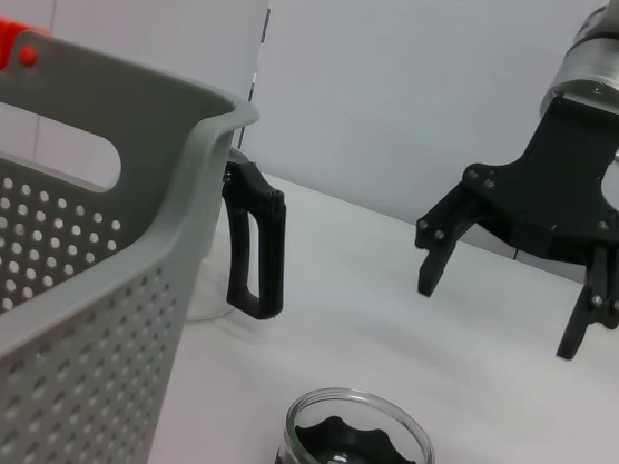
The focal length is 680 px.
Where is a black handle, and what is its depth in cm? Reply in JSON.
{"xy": [248, 194], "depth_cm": 45.8}
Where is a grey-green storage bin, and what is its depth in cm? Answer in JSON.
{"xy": [92, 353], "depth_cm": 20.0}
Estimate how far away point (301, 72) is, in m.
0.876
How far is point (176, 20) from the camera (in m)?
0.678
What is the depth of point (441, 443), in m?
0.429
